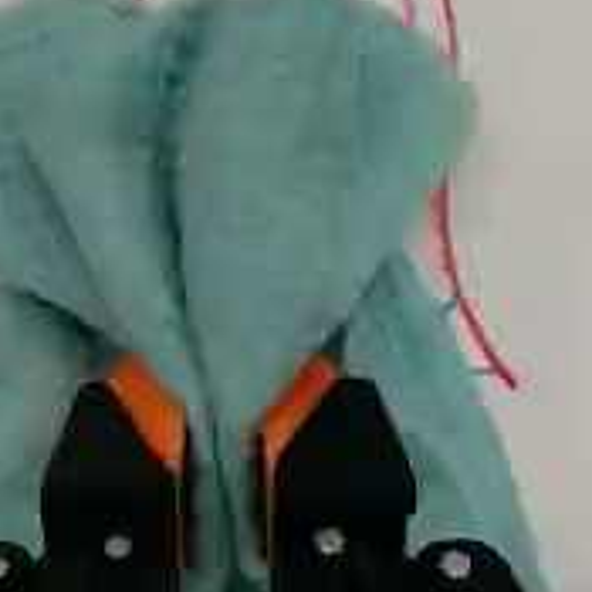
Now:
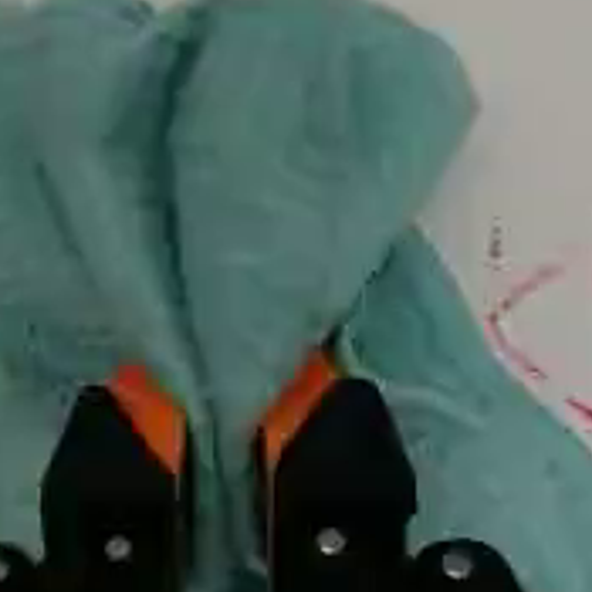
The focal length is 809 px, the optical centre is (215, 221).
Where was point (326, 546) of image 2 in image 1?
on the gripper
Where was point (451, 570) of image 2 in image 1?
on the gripper
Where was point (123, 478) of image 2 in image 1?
on the gripper
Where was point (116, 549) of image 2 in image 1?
on the gripper
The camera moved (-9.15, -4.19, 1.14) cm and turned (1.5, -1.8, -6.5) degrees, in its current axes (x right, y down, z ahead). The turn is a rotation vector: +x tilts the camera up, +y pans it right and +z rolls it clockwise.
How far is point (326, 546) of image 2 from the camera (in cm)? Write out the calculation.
In image 1: it moves with the camera, so can't triangulate
Estimated depth ~ 12.8 cm
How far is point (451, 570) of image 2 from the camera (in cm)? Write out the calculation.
In image 1: it moves with the camera, so can't triangulate
Estimated depth ~ 12.2 cm
